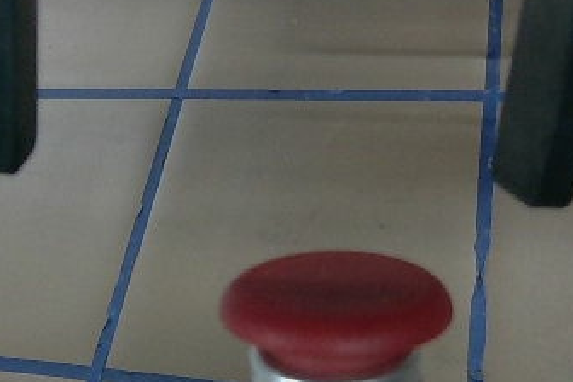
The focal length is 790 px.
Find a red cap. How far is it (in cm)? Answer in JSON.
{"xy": [333, 314], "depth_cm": 12.5}
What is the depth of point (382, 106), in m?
0.58
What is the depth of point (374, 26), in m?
0.62
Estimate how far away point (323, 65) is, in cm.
61.1
